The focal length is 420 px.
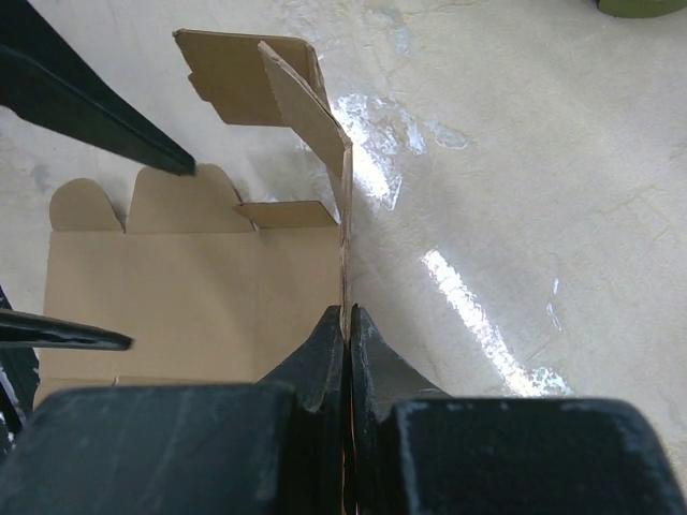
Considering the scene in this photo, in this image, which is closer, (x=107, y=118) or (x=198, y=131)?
(x=107, y=118)

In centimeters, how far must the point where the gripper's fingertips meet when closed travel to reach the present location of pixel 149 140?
9.6

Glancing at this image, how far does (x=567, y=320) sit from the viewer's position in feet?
0.834

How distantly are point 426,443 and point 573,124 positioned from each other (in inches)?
11.37

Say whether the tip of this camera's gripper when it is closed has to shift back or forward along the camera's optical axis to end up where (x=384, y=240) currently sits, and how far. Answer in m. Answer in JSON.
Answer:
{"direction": "forward", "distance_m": 0.126}

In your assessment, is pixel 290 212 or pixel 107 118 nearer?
pixel 107 118

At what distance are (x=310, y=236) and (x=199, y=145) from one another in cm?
10.8

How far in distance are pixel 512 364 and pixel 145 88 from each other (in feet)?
1.057

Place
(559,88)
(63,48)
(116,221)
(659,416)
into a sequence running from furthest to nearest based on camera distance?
(116,221)
(559,88)
(659,416)
(63,48)

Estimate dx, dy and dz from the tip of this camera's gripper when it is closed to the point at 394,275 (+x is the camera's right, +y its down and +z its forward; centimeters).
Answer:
(2.9, -1.1, 12.3)

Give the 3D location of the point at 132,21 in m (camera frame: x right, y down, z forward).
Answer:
(-0.168, -0.186, 0.320)

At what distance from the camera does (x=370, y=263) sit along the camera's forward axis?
275 millimetres

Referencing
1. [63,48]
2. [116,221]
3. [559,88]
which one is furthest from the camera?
[116,221]

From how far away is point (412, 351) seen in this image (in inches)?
10.46

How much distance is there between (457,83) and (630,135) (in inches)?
4.42

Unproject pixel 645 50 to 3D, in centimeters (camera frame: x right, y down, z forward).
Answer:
(18.5, -13.5, 26.3)

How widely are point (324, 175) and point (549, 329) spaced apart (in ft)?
0.569

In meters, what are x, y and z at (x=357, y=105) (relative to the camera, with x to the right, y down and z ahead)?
(0.004, -0.108, 0.287)

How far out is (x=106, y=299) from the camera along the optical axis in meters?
0.299

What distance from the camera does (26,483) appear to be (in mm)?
29

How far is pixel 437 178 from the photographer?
0.900 feet

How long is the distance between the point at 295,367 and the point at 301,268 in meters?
0.193

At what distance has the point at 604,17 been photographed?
26.9cm

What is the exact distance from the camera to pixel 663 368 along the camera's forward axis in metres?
0.244

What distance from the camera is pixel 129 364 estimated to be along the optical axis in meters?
0.290

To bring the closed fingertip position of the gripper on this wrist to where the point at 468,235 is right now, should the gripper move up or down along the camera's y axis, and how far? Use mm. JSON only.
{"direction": "up", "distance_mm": 36}

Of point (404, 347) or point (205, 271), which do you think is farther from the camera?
point (205, 271)
